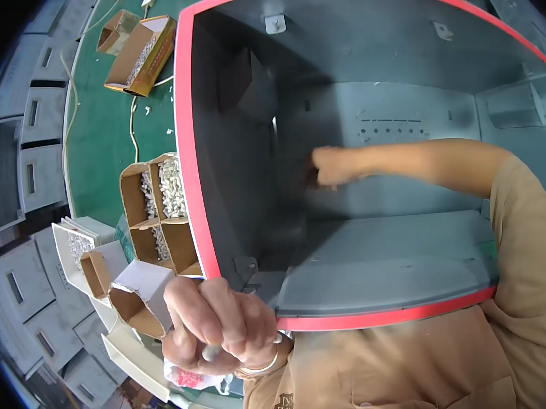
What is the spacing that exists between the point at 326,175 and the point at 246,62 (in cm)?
17.8

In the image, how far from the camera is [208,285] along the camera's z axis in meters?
0.110

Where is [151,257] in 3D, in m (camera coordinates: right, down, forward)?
(-0.328, 0.137, 0.485)

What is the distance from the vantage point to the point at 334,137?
1.313 feet

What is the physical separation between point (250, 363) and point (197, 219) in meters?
0.123

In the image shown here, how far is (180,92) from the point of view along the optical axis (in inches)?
5.26

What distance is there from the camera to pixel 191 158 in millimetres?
143

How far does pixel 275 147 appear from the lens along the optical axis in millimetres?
434

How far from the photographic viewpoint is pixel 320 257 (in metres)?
0.270

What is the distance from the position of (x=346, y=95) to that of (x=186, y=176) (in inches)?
14.67

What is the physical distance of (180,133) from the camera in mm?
140

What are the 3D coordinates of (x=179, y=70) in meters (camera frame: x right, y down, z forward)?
(-0.076, -0.107, 0.130)

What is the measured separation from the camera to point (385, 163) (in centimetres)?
21.4

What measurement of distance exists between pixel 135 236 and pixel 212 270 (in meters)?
0.411

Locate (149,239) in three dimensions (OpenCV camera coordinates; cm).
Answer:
(-32.2, 8.4, 47.2)

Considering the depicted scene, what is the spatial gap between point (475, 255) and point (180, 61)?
380 millimetres

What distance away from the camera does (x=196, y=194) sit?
0.149 metres
